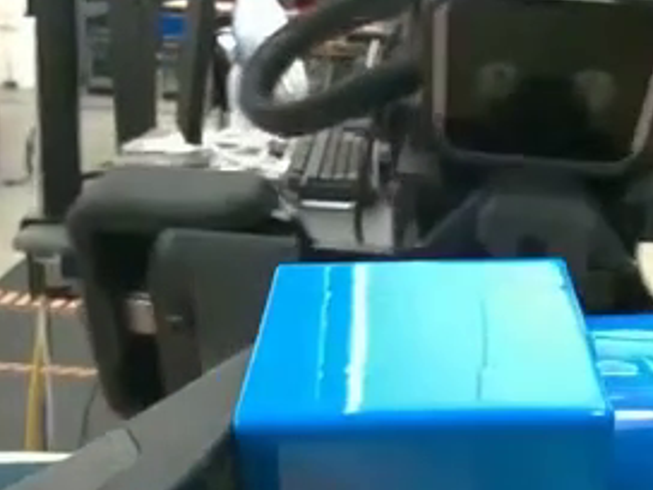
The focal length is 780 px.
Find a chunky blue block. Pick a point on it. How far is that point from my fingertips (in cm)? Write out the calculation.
Where the fingertips would meet: pixel (511, 361), depth ≈ 11.0 cm
Chunky blue block: pixel (423, 421), depth ≈ 7.6 cm
Forward = object depth − fingertip depth = 7.6 − 11.0 = -3.4 cm
Right of the fingertips ≈ -1.2 cm
Down from the fingertips ≈ 0.0 cm
Distance = √(forward² + right² + down²) = √((-3.4)² + (-1.2)² + 0.0²) = 3.6 cm
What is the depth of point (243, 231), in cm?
15.4
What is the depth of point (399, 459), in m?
0.077
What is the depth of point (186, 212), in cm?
15.1
